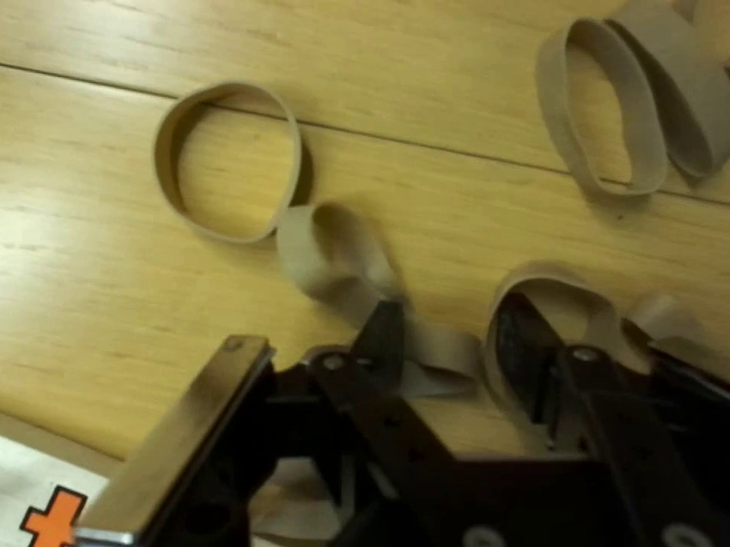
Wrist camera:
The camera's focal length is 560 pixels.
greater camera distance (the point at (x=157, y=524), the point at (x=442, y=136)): point at (x=442, y=136)
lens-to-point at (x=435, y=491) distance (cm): 7.7
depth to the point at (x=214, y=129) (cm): 15.5
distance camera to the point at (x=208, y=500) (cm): 8.4
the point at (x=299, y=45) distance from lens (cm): 15.5
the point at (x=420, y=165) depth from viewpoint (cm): 16.3
